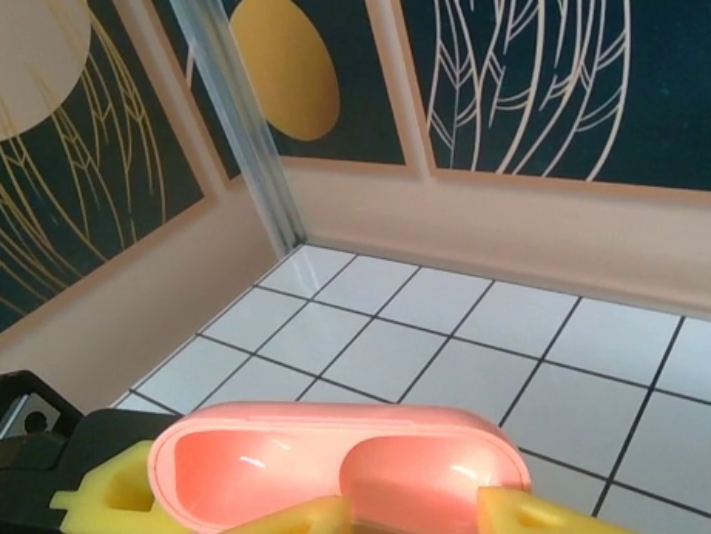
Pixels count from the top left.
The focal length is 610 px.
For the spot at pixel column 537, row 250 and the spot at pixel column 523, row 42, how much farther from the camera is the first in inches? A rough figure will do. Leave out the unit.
5

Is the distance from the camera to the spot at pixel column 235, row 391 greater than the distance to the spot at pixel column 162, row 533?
Yes

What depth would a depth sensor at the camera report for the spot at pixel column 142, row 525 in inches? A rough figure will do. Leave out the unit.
4

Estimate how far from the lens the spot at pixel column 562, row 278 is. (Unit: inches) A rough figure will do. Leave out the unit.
26

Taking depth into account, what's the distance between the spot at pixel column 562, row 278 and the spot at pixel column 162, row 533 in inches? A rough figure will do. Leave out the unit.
24

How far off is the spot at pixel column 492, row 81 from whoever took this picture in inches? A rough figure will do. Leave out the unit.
23

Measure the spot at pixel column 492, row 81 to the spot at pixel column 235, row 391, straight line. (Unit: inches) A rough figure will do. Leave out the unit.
16

